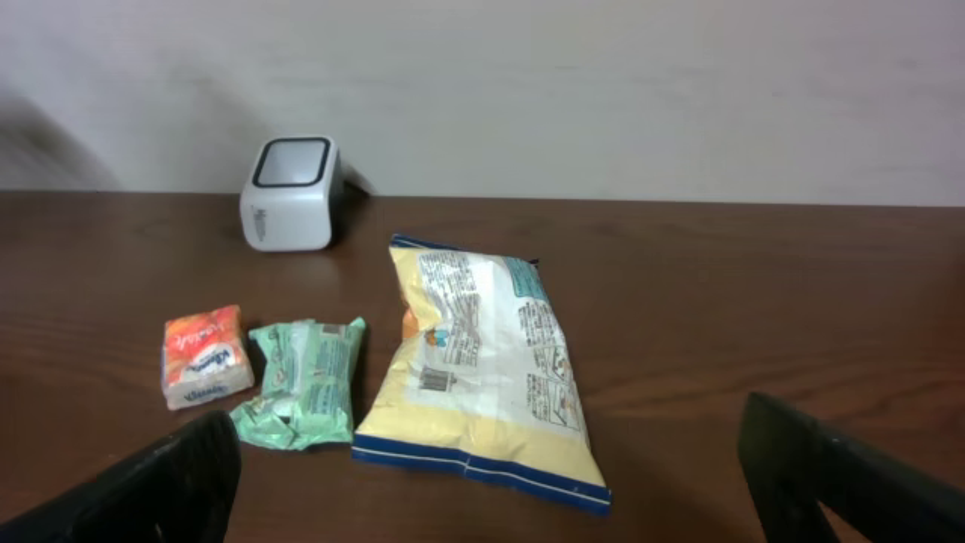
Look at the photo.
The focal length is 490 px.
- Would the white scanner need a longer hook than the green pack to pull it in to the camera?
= yes
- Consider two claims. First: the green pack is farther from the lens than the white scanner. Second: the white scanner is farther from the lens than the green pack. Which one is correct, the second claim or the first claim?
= the second claim
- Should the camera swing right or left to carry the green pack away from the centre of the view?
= right
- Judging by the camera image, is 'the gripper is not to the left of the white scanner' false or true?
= true
